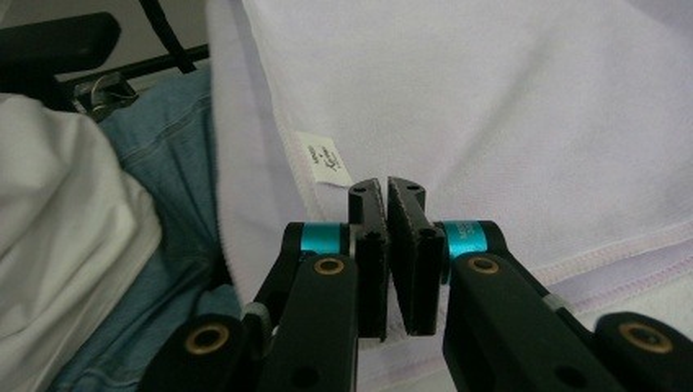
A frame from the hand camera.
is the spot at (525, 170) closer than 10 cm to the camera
No.
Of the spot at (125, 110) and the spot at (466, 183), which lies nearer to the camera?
The spot at (466, 183).
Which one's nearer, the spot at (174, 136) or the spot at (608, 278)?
The spot at (608, 278).
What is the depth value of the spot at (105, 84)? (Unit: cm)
113.0 cm.
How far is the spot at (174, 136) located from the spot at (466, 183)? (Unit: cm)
30.4 cm.
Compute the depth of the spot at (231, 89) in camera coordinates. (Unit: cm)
24.0 cm.
